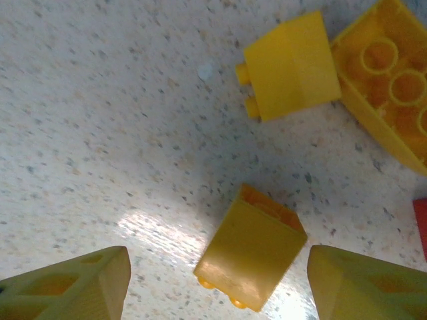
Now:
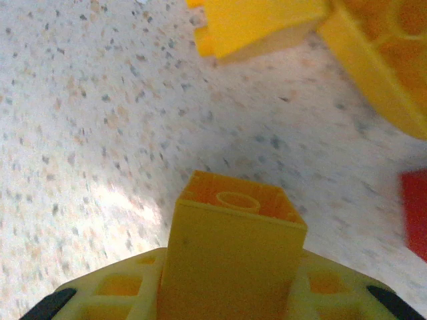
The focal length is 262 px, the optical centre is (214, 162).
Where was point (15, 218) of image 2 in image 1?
[104, 240]
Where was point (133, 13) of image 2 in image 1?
[197, 87]
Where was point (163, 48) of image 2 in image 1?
[220, 110]
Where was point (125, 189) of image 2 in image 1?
[190, 217]
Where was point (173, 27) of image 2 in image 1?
[227, 96]
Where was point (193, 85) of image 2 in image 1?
[242, 136]
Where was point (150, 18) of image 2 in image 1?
[210, 90]
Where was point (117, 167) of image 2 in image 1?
[184, 199]
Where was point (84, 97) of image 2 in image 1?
[160, 147]
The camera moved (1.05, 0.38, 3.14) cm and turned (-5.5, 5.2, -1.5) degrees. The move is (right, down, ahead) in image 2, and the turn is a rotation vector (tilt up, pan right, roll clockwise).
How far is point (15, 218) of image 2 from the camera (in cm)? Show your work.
Same point in image 1: (104, 240)
Lens distortion: small
Without the rotation = (104, 240) rotated by (5.5, -5.2, 1.5) degrees = (76, 213)
Shift in x = 76 - 15 = 61 px
Pixels from centre = 76 - 214 = -138 px
Depth = (focal length × move right - pixels from centre × move ahead) / shift = (262 × 1.05 - (-138) × 3.14) / 61 = (275.1 - (-433.32)) / 61 = 708.42 / 61 = 11.6 cm
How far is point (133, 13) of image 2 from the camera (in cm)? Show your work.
Same point in image 1: (197, 87)
Lens distortion: small
Without the rotation = (197, 87) rotated by (5.5, -5.2, 1.5) degrees = (174, 57)
Shift in y = 57 - 13 = 44 px
Pixels from centre = 57 - 162 = -105 px
Depth = (focal length × move down - pixels from centre × move ahead) / shift = (262 × 0.38 - (-105) × 3.14) / 44 = (99.56 - (-329.7)) / 44 = 429.26 / 44 = 9.8 cm
